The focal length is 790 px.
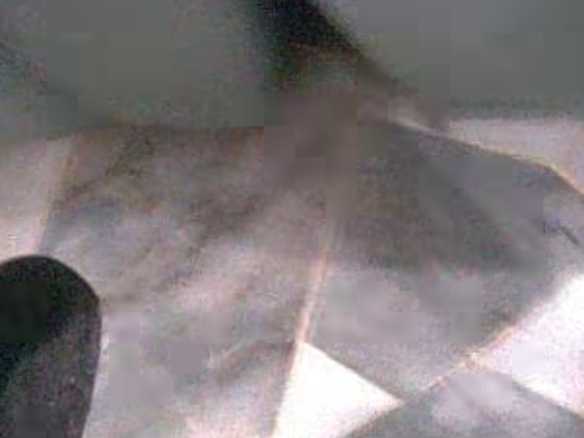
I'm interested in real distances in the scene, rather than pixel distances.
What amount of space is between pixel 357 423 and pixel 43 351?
62.8 centimetres

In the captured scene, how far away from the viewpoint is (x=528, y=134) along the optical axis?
26.99 inches

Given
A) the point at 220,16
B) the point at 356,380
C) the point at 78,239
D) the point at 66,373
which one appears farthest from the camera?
the point at 78,239

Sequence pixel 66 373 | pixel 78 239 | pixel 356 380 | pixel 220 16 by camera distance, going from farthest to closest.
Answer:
pixel 78 239 → pixel 356 380 → pixel 220 16 → pixel 66 373

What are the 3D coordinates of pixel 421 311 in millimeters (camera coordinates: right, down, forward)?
(112, 80, 684)

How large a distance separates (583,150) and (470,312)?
16.7 cm

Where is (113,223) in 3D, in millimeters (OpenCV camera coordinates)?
(-182, 6, 808)

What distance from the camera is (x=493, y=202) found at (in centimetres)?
68.3

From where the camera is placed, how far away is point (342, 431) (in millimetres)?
685

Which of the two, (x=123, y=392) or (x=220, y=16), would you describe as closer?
(x=220, y=16)

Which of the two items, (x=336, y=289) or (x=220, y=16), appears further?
(x=336, y=289)

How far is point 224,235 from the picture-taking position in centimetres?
76.4

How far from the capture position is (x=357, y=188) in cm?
72.8

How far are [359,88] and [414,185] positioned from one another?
0.363ft

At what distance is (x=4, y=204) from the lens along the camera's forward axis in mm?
855

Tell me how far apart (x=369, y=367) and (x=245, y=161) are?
233 millimetres

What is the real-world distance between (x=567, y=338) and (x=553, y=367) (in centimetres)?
2.6

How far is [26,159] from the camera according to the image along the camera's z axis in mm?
859

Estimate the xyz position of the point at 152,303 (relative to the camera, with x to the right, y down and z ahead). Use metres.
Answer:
(-0.137, 0.083, 0.774)

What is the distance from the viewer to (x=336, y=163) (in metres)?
0.742

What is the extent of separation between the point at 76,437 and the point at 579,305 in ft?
1.988

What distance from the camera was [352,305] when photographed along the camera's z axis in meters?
0.706

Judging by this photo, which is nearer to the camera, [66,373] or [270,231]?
[66,373]
